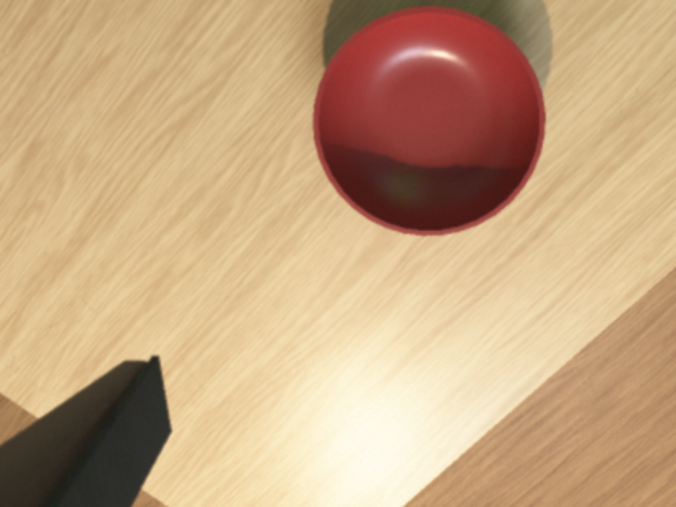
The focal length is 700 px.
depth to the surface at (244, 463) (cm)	49
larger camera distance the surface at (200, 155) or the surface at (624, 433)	surface at (624, 433)
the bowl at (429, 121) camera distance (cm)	38
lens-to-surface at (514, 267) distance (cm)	41
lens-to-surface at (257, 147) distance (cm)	40
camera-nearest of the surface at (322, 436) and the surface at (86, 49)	surface at (86, 49)
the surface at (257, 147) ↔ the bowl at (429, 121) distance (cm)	10
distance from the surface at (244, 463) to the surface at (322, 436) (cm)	6
